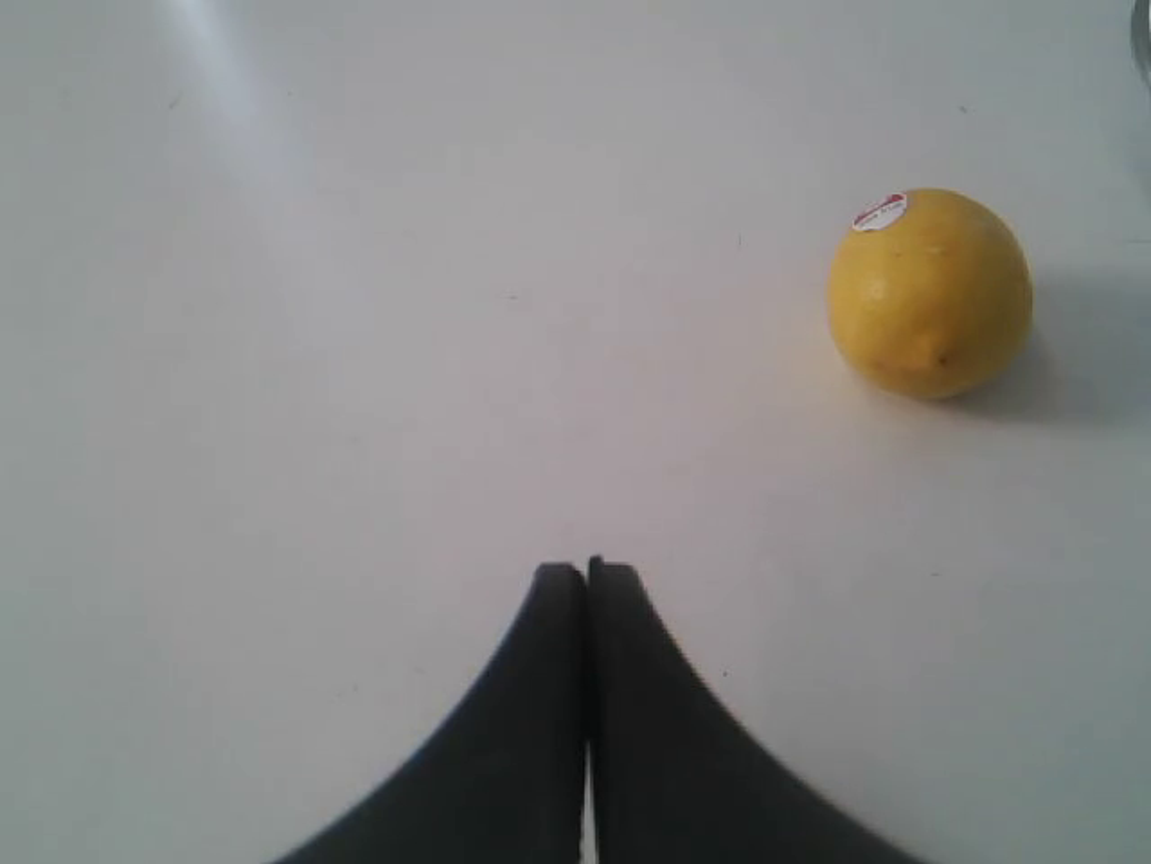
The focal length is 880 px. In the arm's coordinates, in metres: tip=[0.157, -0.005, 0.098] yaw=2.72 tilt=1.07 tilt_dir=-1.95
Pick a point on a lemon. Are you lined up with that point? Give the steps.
Lemon: pixel (930, 294)
Where the gripper would land if it went straight down: (607, 841)
Offset right in the picture: about 0.089 m
Offset up in the picture: about 0.119 m
Picture right, in the arm's axes = (cos(yaw), sin(yaw)) = (cos(2.72), sin(2.72)) = (-0.912, 0.409)
Picture up, in the arm's axes = (-sin(yaw), cos(yaw)) = (-0.409, -0.912)
Move = offset right * picture right + offset up * picture up = 0.089 * (-0.912, 0.409) + 0.119 * (-0.409, -0.912) = (-0.130, -0.072) m
New position = tip + move = (0.157, -0.005) + (-0.130, -0.072) = (0.027, -0.077) m
Distance to move = sqrt((-0.130)^2 + (-0.072)^2) = 0.149 m
Lined up (within 0.02 m)? 0.149 >= 0.02, so no
